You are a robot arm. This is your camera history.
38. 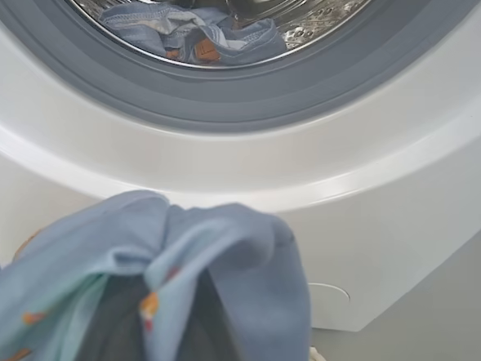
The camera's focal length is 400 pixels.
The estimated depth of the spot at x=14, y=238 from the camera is 34.2 cm.
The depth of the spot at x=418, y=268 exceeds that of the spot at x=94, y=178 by 12.4 cm.
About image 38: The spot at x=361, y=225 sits 37.1 cm from the camera.
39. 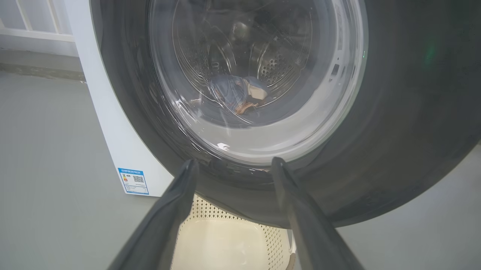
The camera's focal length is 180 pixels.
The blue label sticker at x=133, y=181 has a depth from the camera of 48.7 cm.
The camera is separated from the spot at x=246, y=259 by 45.6 cm.
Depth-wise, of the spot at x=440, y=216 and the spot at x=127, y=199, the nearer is the spot at x=127, y=199.
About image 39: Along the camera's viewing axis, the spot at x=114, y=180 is 57.1 cm out.
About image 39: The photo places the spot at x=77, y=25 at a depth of 28.0 cm.
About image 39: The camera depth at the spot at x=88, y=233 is 43.9 cm.
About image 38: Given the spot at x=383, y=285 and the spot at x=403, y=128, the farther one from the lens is the spot at x=383, y=285.
